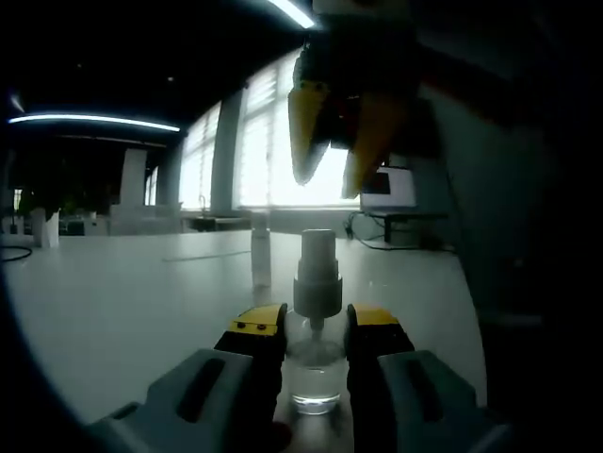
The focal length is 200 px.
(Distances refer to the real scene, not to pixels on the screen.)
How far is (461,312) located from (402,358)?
194mm

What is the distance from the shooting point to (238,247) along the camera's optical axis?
646 mm

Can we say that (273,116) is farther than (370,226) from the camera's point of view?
Yes

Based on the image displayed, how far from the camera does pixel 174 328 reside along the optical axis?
0.478 feet

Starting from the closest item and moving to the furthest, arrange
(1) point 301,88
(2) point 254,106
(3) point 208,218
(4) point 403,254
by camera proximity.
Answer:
(1) point 301,88 < (4) point 403,254 < (3) point 208,218 < (2) point 254,106

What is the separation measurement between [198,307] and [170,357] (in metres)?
0.106

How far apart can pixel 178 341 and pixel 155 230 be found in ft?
3.484

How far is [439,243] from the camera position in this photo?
1.970 ft

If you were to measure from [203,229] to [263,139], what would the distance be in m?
1.154

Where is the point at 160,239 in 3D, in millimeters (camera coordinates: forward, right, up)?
(738, -678, -98)

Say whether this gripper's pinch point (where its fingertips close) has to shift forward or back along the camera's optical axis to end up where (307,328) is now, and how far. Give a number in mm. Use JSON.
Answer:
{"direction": "back", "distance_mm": 44}

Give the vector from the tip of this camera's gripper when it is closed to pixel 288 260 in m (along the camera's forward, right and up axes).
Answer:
(0.370, -0.044, -0.055)

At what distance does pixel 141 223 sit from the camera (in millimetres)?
827

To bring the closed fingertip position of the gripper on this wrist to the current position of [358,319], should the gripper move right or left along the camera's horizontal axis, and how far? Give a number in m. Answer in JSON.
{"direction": "right", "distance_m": 0.026}

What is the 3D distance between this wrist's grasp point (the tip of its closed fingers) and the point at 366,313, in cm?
5.0

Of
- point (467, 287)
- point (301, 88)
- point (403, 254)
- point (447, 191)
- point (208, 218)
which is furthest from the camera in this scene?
point (208, 218)

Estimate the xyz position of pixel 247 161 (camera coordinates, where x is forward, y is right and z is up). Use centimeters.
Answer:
(217.5, -69.4, 64.6)

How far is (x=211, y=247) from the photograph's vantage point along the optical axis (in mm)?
620

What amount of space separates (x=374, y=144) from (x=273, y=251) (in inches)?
21.96

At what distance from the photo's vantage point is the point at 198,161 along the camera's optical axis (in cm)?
307.1

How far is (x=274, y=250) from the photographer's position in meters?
0.628

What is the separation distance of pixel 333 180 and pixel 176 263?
1281 mm

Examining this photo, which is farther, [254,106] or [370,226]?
[254,106]

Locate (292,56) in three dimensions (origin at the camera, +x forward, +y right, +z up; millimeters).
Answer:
(1778, -175, 1896)

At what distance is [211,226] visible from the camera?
1.738 m

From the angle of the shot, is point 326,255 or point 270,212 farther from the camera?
point 270,212

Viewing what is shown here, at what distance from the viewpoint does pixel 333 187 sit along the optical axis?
4.918 feet
